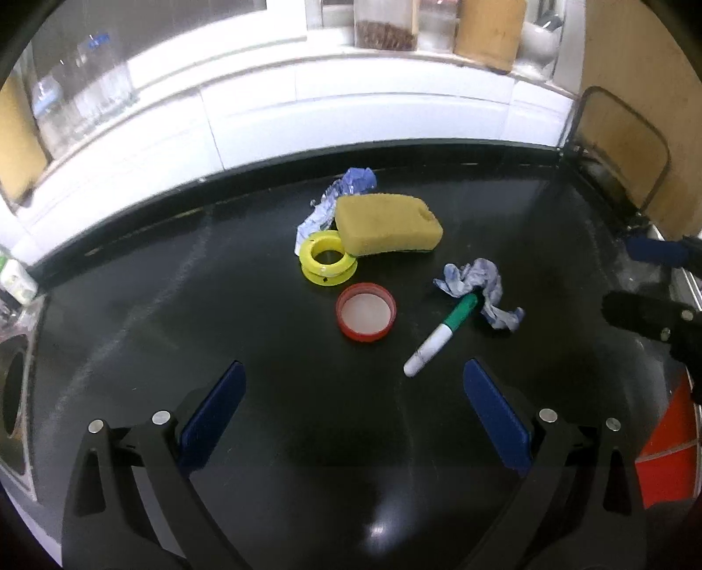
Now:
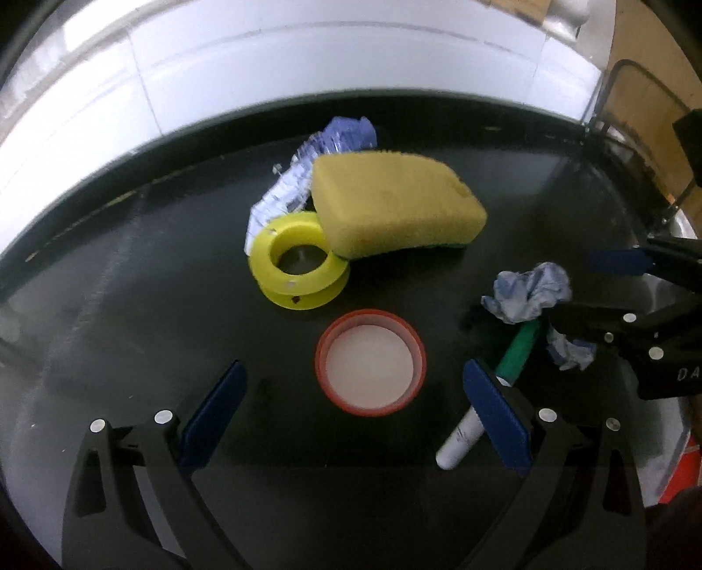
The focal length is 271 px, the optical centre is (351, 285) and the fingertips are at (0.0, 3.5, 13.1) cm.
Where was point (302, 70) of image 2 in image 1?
[327, 130]
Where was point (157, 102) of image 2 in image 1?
[222, 145]
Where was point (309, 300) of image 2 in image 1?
[332, 280]
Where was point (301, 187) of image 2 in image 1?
[328, 215]
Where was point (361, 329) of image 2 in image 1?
[361, 295]
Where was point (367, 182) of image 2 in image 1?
[366, 212]
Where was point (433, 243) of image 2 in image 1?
[406, 248]
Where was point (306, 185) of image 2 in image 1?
[331, 214]
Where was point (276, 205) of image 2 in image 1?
[313, 226]
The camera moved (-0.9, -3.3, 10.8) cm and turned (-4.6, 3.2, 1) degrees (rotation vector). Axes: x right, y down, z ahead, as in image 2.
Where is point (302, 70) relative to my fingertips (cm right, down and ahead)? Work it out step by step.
Same point in image 1: (327, 130)
Lens distortion: too large to triangulate
Depth ≈ 18.5 cm
Right of the camera ≈ -4.5 cm
Down from the camera ≈ -19.5 cm
Offset = (right, down, depth) - fingertips = (-4.5, -19.5, 18.5) - (0.0, 3.5, 13.1) = (-4.5, -23.0, 5.4) cm
Between the fingers? no
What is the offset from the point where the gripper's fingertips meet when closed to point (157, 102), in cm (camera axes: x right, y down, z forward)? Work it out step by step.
Same point in image 1: (222, 145)
Lens distortion: too large to triangulate
Depth ≈ 15.3 cm
Right of the camera ≈ -17.6 cm
Down from the camera ≈ -16.6 cm
Offset = (right, down, depth) - fingertips = (-17.6, -16.6, 15.3) - (0.0, 3.5, 13.1) = (-17.6, -20.1, 2.2) cm
Between the fingers? no
